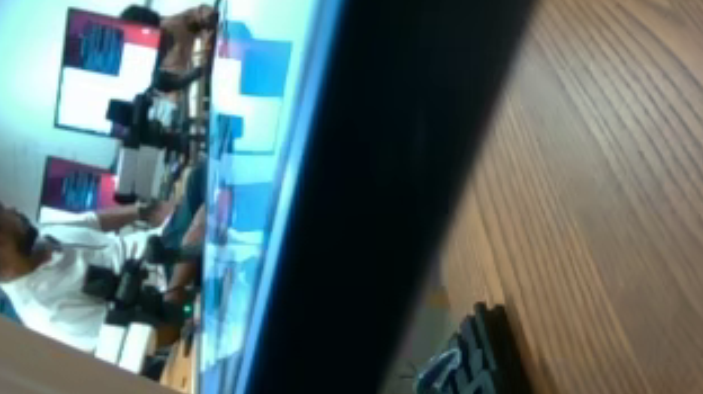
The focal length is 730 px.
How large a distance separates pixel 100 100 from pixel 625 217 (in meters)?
3.545

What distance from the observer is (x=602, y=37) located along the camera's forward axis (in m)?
0.444

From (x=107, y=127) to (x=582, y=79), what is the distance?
3461 millimetres

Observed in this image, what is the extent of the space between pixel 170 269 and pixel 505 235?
164.0cm

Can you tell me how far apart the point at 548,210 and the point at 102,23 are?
11.331 ft

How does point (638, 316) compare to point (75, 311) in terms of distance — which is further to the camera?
point (75, 311)

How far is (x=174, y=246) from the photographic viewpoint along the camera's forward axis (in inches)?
81.33

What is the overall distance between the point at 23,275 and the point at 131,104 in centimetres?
136.8

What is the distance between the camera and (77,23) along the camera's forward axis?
3.518 meters

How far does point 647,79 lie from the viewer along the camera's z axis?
399mm

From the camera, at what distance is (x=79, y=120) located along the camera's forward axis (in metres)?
3.638

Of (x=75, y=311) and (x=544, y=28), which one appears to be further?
(x=75, y=311)

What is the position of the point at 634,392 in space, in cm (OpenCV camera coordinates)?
(13.7, 9.5, 36.7)

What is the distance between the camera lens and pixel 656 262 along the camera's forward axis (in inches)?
14.55

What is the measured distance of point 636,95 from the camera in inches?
15.99

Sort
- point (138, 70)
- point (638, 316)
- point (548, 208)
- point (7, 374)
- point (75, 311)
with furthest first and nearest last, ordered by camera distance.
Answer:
point (138, 70) > point (75, 311) > point (548, 208) > point (638, 316) > point (7, 374)

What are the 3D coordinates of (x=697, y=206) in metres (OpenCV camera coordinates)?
(0.160, 0.004, 0.351)

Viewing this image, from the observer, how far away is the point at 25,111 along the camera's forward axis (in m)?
4.121

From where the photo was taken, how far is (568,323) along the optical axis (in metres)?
0.426

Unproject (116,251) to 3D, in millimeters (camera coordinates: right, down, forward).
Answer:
(-718, 165, 2181)

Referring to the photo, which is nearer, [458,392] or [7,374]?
[7,374]

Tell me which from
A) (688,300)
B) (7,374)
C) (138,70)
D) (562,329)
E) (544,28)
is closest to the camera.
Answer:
(7,374)

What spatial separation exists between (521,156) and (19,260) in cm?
190.9
